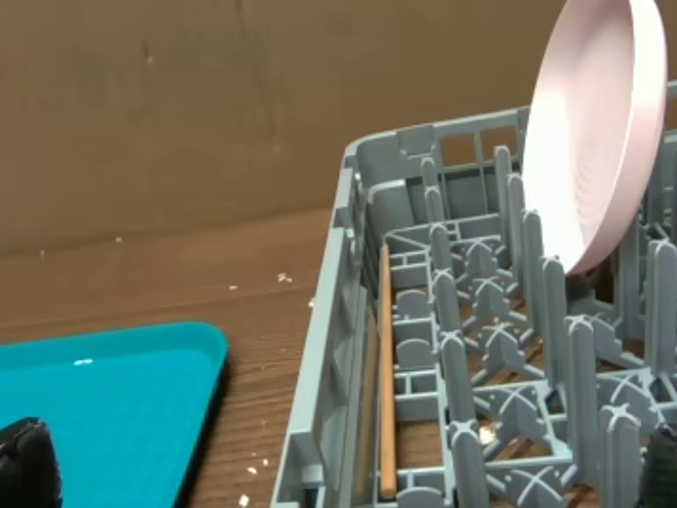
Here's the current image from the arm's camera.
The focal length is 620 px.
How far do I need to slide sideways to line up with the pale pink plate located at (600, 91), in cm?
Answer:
right 15.4 cm
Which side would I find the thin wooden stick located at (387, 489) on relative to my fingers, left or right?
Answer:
right
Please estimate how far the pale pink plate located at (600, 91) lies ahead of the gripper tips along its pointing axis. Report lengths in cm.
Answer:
approx. 30.9 cm
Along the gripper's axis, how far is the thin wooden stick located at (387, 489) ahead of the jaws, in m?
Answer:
approx. 0.135 m
